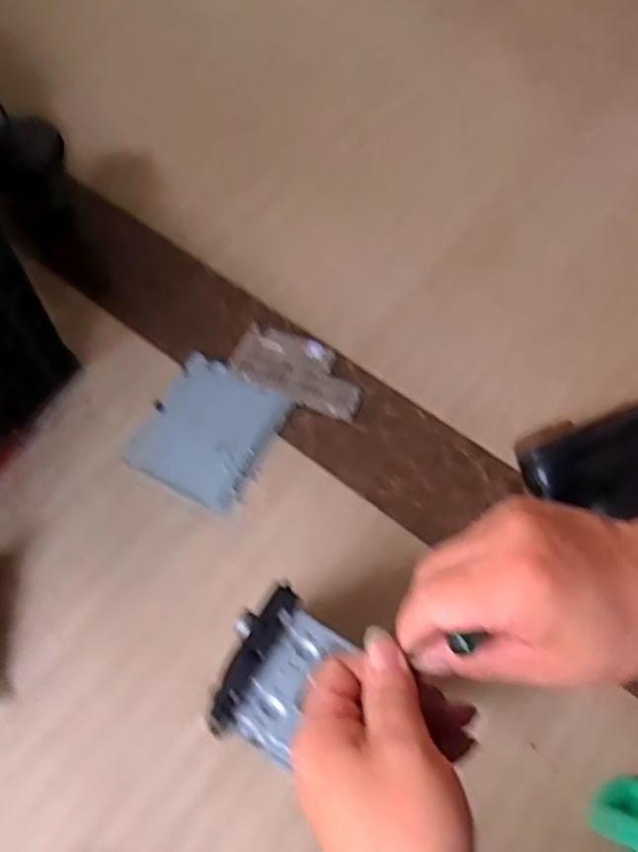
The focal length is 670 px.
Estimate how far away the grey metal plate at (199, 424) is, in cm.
86.4
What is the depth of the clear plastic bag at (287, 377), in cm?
90.4
